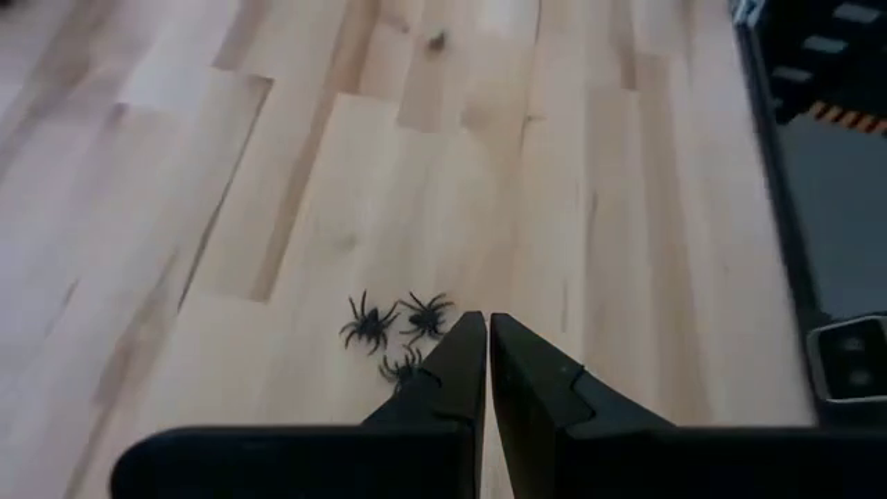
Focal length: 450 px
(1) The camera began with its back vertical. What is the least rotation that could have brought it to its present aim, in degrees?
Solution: 64
